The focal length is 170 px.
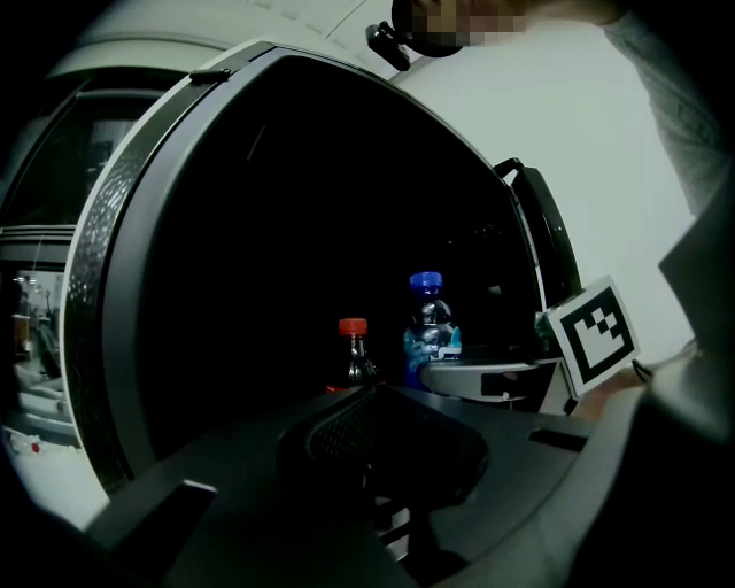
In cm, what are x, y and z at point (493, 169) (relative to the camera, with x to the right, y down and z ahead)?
(17.7, -18.5, 18.8)

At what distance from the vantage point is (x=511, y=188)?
0.210m

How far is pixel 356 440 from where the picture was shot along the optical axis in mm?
78

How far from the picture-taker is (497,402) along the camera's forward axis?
0.115 meters

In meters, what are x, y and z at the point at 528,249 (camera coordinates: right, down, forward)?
(0.235, -0.069, 0.202)

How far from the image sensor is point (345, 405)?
8.2 centimetres

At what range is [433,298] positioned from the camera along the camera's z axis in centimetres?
19.0

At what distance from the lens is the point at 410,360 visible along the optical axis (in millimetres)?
180

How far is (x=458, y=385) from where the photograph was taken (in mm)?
134

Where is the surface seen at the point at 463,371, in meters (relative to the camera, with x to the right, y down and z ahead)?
(0.079, 0.066, 0.133)

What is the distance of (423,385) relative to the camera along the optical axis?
0.156m

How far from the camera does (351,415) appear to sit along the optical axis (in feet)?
0.268
